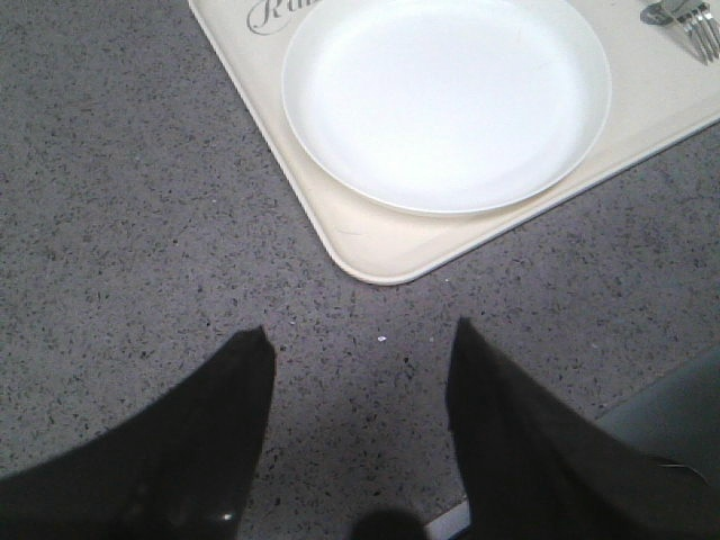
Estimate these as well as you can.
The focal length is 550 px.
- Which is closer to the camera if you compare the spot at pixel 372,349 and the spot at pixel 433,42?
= spot at pixel 372,349
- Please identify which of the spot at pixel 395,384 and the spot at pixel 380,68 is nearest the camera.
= spot at pixel 395,384
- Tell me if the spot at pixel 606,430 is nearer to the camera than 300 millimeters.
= yes
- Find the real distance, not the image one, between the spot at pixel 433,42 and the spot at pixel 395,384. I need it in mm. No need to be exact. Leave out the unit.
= 216
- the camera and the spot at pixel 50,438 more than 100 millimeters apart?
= yes
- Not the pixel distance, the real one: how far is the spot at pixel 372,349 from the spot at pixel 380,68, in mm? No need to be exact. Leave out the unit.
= 178
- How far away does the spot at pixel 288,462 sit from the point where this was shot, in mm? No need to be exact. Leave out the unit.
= 246
